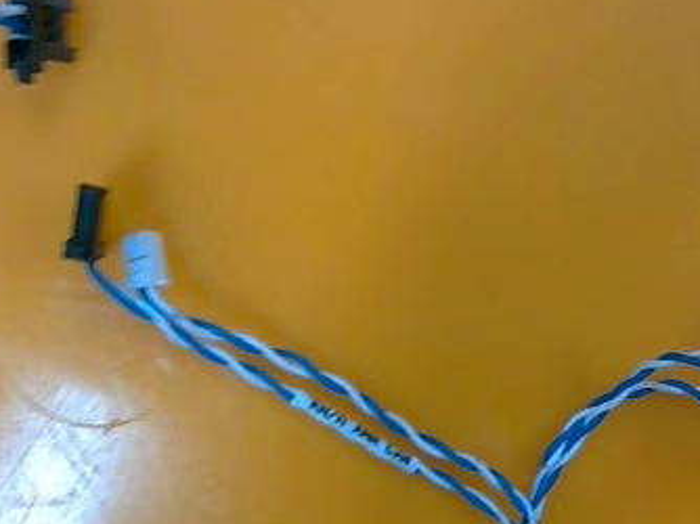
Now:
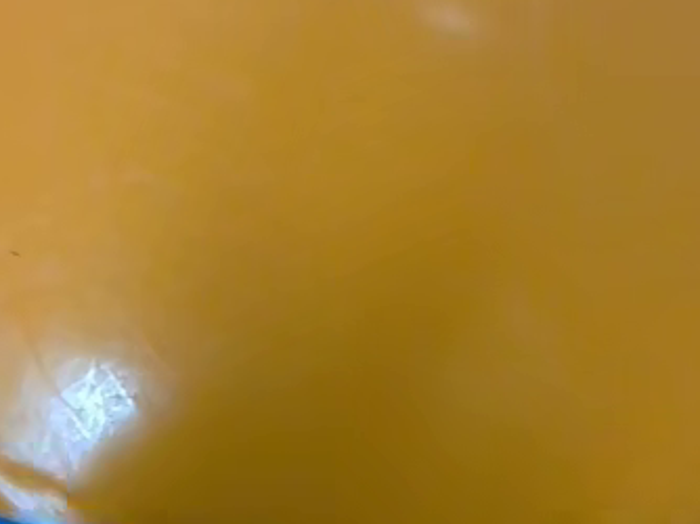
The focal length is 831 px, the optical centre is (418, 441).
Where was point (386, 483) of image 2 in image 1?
[464, 325]
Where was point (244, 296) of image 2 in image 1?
[392, 194]
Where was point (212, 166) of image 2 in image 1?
[384, 112]
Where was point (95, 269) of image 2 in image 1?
[304, 168]
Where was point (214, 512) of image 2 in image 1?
[353, 335]
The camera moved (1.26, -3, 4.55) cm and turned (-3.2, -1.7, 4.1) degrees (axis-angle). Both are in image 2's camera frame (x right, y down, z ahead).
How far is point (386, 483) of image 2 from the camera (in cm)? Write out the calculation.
Match in image 1: (464, 325)
Lens distortion: small
With the camera's turn undone = (464, 325) rotated by (3.2, 1.7, -4.1) degrees = (479, 273)
Parallax in y = 273 - 483 = -210 px
Pixels from centre = 273 - 441 = -168 px
Depth = (focal length * move down - pixels from centre * move ahead) / parallax = (831 * (-3) - (-168) * 4.55) / (-210) = (-2493 - (-764.4)) / (-210) = -1728.6 / (-210) = 8.2 cm
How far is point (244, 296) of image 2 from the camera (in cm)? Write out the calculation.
Match in image 1: (392, 194)
Lens distortion: small
With the camera's turn undone = (392, 194) rotated by (3.2, 1.7, -4.1) degrees = (397, 145)
Parallax in x = 397 - 244 = 153 px
Pixels from centre = 397 - 418 = -21 px
Depth = (focal length * move right - pixels from centre * move ahead) / parallax = (831 * 1.26 - (-21) * 4.55) / 153 = (1047.06 - (-95.55)) / 153 = 1142.61 / 153 = 7.5 cm
